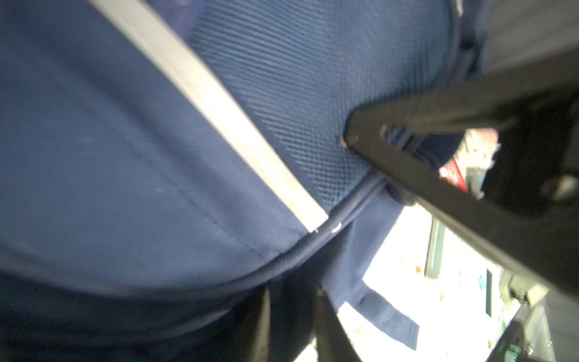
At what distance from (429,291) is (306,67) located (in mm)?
274

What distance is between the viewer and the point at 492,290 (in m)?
0.299

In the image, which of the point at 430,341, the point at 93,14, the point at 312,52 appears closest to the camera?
the point at 93,14

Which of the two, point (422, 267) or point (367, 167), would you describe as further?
point (422, 267)

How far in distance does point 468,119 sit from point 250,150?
3.28 inches

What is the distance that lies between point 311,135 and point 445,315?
297mm

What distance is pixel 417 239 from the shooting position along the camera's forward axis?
235 millimetres

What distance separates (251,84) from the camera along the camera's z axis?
0.211 ft

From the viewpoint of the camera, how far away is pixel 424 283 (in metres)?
0.230

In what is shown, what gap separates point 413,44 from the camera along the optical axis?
0.284ft

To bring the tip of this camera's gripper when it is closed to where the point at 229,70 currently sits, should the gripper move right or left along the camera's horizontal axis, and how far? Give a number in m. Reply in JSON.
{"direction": "left", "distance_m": 0.017}

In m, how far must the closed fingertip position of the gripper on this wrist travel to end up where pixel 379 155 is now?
0.071

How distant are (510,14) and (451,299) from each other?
640 millimetres

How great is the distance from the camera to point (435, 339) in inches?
8.93

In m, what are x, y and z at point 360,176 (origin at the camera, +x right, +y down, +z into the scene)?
(0.031, -0.001, 0.089)

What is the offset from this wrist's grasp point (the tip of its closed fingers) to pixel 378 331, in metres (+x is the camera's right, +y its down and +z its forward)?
(0.081, 0.076, 0.088)

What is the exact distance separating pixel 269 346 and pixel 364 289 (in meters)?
0.113

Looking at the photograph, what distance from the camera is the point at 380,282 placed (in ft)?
0.633

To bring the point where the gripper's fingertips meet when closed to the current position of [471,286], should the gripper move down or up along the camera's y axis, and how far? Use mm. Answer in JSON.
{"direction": "down", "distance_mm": 77}

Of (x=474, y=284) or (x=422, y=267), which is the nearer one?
(x=422, y=267)

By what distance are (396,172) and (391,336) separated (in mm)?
189

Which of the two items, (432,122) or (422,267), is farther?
(422,267)

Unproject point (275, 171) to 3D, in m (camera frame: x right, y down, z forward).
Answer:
(-0.005, -0.003, 0.072)

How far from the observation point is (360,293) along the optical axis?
0.176m

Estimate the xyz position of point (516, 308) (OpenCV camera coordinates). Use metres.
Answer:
(0.412, 0.216, 0.366)

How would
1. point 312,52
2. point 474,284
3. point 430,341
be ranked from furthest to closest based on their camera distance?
point 474,284 > point 430,341 > point 312,52

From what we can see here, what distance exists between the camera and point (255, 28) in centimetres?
6.2
